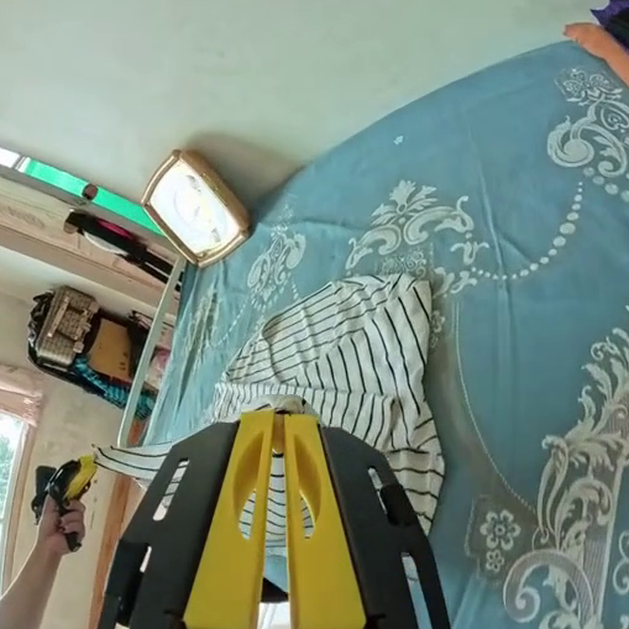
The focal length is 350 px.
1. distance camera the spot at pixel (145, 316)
approximately 2.92 meters
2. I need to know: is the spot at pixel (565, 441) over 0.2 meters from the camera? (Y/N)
Y
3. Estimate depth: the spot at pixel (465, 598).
approximately 0.28 meters
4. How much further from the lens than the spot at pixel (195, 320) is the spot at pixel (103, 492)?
approximately 1.66 meters
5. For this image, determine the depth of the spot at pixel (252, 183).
approximately 1.35 meters
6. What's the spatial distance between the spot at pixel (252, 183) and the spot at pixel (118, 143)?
approximately 0.57 meters
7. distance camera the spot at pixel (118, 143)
approximately 1.22 meters
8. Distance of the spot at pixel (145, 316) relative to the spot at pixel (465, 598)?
approximately 3.16 meters
